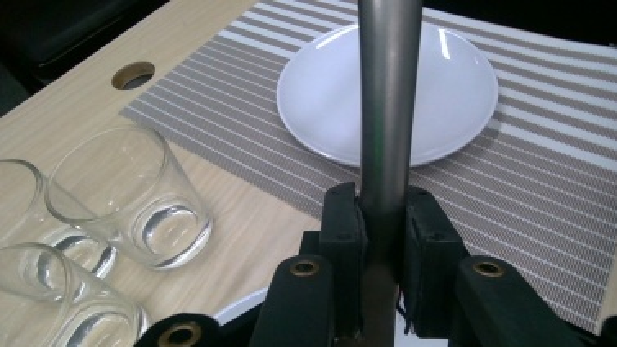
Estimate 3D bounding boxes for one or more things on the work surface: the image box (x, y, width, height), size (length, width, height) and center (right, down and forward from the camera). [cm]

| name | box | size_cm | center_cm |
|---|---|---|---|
| clear drinking glass | [46, 126, 167, 144] | [7.8, 7.3, 8.3] | [-11.5, 2.1, 26.3] |

